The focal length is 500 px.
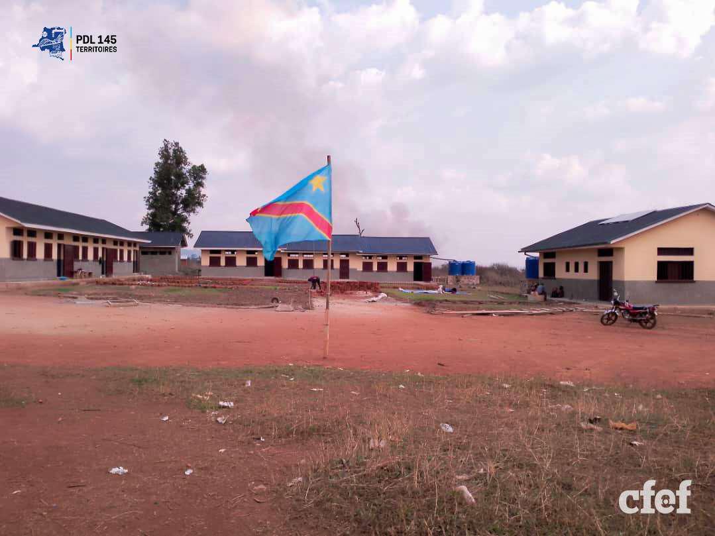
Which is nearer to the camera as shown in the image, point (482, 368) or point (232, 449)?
point (232, 449)

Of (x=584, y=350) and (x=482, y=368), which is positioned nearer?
(x=482, y=368)

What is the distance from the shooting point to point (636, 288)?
24.4 meters

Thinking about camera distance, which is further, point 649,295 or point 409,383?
point 649,295

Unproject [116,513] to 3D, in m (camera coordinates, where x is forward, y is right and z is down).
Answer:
(3.42, -1.63, 1.67)

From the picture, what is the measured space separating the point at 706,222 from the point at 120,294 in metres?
28.7

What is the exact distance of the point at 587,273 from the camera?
27773 millimetres

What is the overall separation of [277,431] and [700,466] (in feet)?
12.2

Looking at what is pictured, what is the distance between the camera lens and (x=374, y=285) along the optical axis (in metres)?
35.4

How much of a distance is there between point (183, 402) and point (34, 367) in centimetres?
359

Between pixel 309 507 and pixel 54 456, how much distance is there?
2423mm

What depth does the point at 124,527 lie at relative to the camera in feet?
10.7

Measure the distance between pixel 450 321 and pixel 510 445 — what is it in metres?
14.0

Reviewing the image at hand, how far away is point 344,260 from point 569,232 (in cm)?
2000

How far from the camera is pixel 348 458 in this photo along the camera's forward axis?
419 cm

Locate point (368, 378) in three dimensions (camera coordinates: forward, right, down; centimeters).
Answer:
(794, 18, 174)

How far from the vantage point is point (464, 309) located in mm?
22528

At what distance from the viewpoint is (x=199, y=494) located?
12.2 ft

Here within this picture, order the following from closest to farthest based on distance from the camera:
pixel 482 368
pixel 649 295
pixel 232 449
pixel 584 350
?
pixel 232 449 → pixel 482 368 → pixel 584 350 → pixel 649 295

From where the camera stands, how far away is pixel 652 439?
4.87m

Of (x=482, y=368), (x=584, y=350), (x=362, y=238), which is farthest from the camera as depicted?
(x=362, y=238)

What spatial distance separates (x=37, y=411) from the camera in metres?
5.67

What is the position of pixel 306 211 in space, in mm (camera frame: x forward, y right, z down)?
(9587, -969, -1068)
